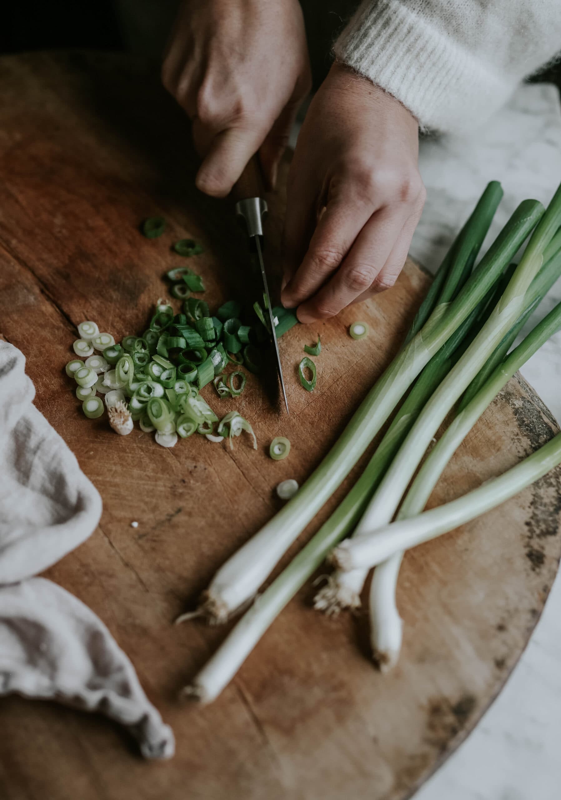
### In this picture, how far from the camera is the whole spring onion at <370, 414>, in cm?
Approx. 39.1 centimetres

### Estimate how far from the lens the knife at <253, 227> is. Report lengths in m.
Approx. 0.423 metres

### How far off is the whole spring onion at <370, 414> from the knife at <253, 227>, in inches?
Approx. 4.8 inches

